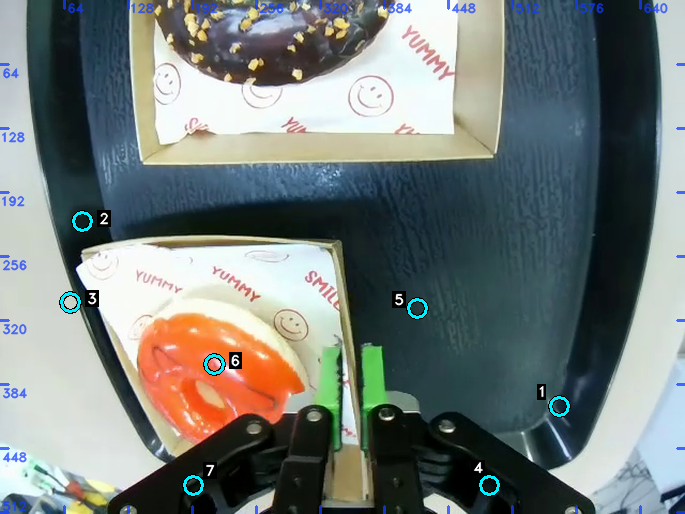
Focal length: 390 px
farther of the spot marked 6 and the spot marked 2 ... the spot marked 2
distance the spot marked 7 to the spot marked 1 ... 21 cm
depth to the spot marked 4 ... 8 cm
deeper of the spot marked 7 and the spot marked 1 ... the spot marked 1
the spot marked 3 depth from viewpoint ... 21 cm
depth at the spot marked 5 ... 19 cm
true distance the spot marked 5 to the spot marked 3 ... 22 cm
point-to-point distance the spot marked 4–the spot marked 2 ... 21 cm
